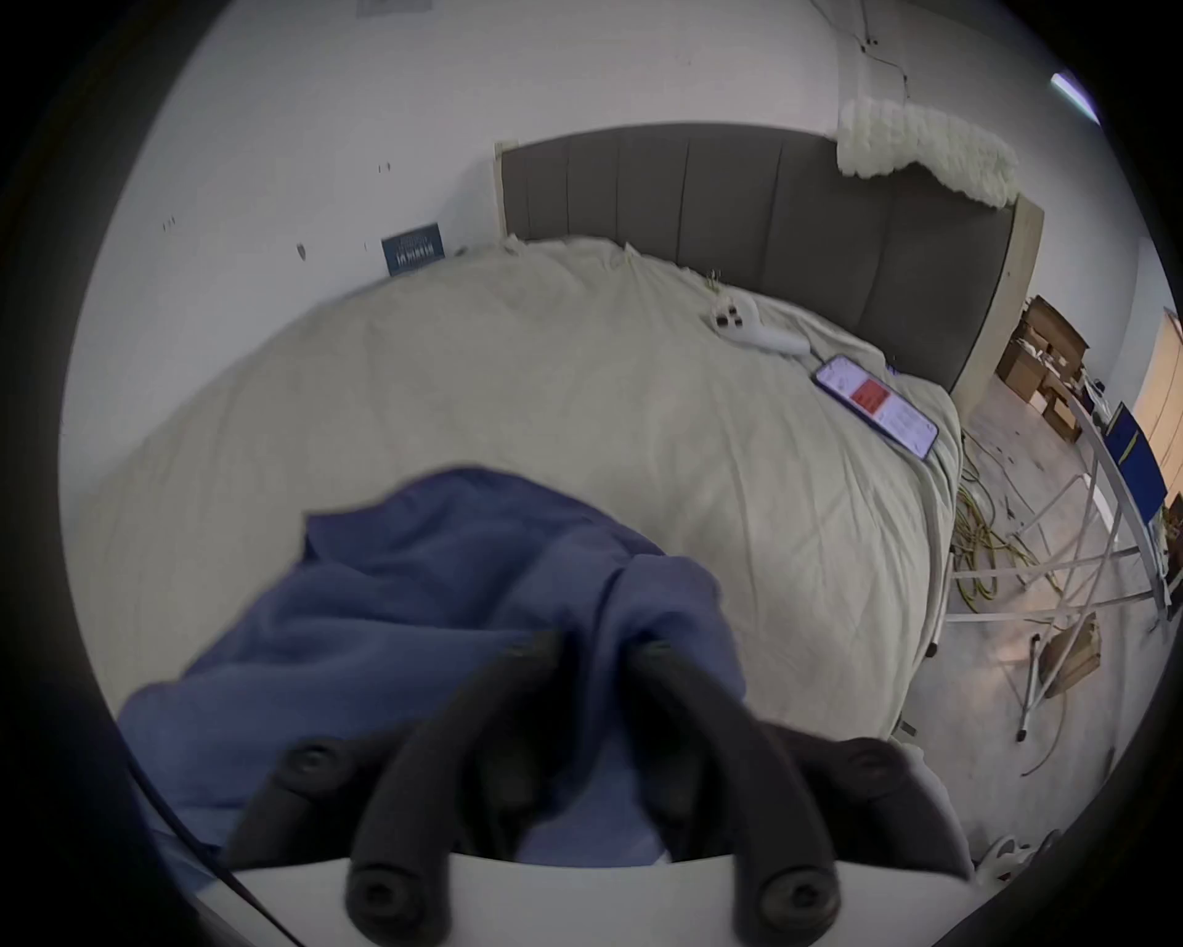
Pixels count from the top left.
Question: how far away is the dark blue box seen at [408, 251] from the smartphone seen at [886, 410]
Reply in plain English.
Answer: 113.2 centimeters

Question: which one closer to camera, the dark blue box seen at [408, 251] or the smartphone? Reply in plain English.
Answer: That would be the smartphone.

